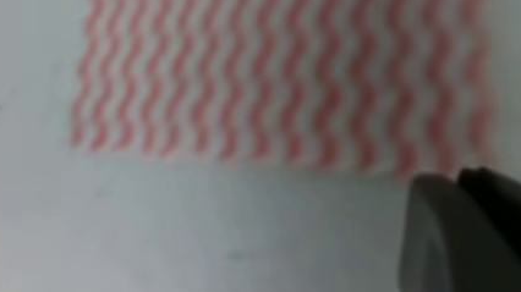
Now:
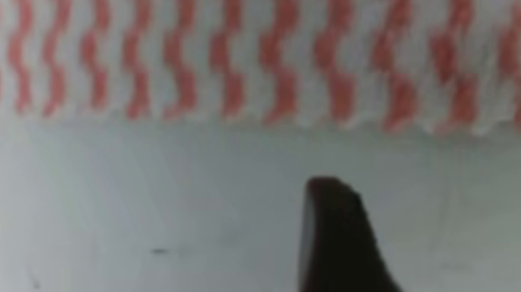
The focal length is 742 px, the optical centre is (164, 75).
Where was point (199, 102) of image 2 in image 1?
[270, 151]
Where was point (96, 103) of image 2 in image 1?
[198, 150]
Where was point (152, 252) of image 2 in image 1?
[226, 255]
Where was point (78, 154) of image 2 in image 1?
[182, 184]
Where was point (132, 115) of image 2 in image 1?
[223, 159]
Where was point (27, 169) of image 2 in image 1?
[145, 193]
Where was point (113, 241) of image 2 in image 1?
[199, 246]
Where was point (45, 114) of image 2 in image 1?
[163, 155]
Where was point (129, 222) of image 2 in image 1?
[212, 234]
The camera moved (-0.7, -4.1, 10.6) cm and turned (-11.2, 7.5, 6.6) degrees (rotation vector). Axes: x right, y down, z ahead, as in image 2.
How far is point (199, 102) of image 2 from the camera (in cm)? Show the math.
In image 1: (270, 151)
Lens distortion: small
With the camera's turn undone = (270, 151) rotated by (11.2, -7.5, -6.6) degrees = (172, -1)
Disparity in y = -1 - 102 = -103 px
Pixels from centre = -1 - 75 = -76 px
Depth = (focal length · move down - pixels from centre · move ahead) / disparity = (742 · (-4.1) - (-76) · 10.6) / (-103) = (-3042.2 - (-805.6)) / (-103) = -2236.6 / (-103) = 21.7 cm
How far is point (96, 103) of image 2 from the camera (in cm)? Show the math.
In image 1: (198, 150)
Lens distortion: small
With the camera's turn undone = (198, 150) rotated by (11.2, -7.5, -6.6) degrees = (101, 6)
Disparity in y = 6 - 103 = -97 px
Pixels from centre = 6 - 75 = -69 px
Depth = (focal length · move down - pixels from centre · move ahead) / disparity = (742 · (-4.1) - (-69) · 10.6) / (-97) = (-3042.2 - (-731.4)) / (-97) = -2310.8 / (-97) = 23.8 cm
